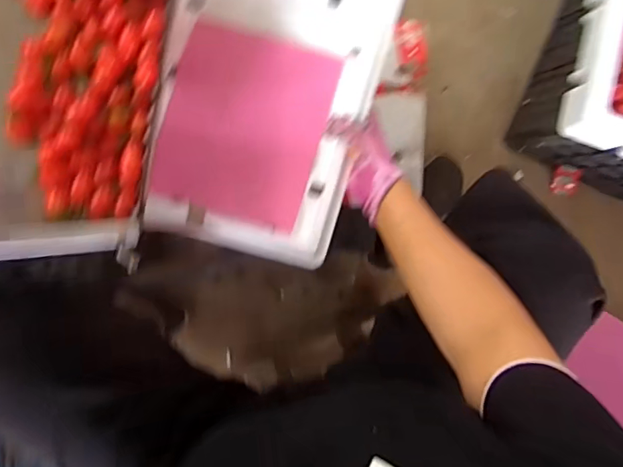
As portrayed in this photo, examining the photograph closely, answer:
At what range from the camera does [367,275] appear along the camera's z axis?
0.594 metres

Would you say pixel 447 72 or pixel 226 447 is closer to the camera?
pixel 226 447

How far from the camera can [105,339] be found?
1.724ft

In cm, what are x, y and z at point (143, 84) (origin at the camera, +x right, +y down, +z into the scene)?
(-16.7, -14.9, 45.6)

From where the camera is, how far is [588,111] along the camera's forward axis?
604 mm

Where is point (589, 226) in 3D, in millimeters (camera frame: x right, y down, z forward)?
(525, -19, 932)

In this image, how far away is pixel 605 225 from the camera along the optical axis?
0.939m

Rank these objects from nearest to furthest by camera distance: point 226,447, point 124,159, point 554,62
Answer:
1. point 124,159
2. point 226,447
3. point 554,62

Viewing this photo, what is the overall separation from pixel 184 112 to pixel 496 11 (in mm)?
644

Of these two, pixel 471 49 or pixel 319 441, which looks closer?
pixel 319 441

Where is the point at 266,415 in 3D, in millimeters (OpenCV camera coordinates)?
(-52, 199, 573)

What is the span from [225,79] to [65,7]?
0.182m

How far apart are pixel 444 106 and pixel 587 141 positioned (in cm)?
30.1

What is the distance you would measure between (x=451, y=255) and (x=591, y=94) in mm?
331

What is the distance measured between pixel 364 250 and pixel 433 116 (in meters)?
0.431

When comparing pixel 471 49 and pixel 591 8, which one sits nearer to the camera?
pixel 591 8

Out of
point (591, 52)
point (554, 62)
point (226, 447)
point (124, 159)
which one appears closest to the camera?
point (124, 159)

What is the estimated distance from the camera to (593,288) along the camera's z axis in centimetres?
48.0

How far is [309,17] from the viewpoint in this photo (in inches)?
22.56

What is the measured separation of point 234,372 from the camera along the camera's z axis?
1.876ft

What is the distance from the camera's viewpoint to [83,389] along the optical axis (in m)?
0.509

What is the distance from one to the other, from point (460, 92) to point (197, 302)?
2.069ft

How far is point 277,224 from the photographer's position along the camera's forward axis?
589mm
